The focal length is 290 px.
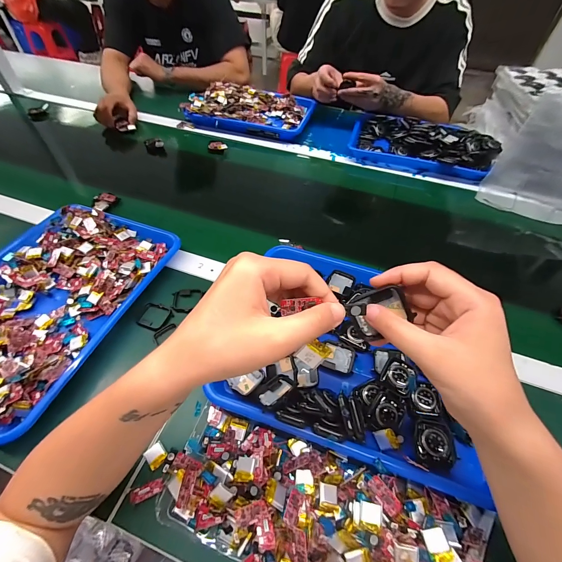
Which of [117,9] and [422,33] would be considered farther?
[117,9]

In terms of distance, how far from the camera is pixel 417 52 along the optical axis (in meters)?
0.829

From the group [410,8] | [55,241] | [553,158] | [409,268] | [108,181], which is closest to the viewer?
[409,268]

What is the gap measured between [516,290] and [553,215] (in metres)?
1.249

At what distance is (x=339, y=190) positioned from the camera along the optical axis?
1.014 metres

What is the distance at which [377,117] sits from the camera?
2.537 ft

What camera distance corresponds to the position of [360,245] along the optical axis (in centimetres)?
108.0

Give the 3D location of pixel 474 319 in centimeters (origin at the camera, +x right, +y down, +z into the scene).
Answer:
(12.6, 2.5, 18.8)

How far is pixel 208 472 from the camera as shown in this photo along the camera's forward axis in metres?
0.270

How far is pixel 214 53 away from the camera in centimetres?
100.7

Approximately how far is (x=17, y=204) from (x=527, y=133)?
1.640 m

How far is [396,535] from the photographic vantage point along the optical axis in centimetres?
24.4

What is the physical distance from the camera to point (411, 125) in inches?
29.03

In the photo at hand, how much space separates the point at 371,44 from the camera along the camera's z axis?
2.777ft

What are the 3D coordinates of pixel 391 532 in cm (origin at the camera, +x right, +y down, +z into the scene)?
(9.4, 21.4, 24.4)

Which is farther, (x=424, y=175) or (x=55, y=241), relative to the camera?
(x=424, y=175)

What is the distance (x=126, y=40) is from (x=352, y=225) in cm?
99.8

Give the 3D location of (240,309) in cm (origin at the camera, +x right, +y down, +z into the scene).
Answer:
(-2.3, 1.6, 16.3)

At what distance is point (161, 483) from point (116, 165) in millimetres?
1548

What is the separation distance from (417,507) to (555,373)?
0.852 ft

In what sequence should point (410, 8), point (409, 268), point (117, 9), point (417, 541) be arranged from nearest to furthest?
1. point (409, 268)
2. point (417, 541)
3. point (410, 8)
4. point (117, 9)

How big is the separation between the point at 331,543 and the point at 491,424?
7.06 inches
